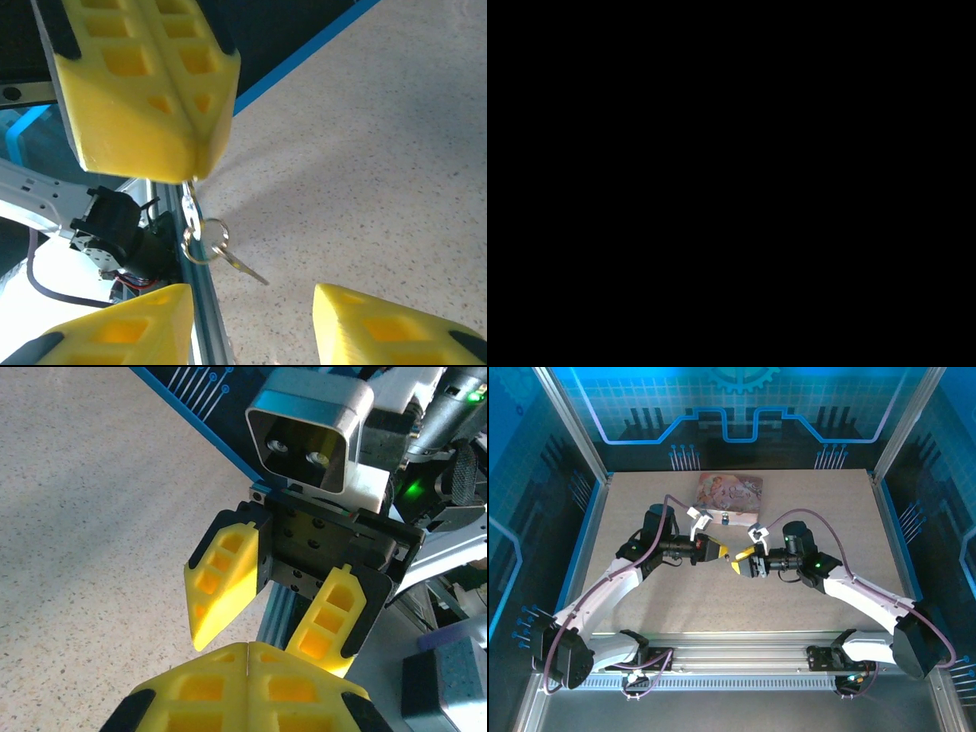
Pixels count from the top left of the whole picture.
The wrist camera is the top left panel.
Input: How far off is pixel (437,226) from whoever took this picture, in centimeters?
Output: 28.8 cm.
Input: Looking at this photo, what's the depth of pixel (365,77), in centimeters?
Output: 47.5 cm.
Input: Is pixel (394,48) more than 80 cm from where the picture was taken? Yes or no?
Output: No.
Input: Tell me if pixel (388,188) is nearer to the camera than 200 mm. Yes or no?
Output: No.
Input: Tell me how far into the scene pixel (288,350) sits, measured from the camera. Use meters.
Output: 0.299 m.
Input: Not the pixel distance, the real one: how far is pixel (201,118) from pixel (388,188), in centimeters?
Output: 31.3 cm.
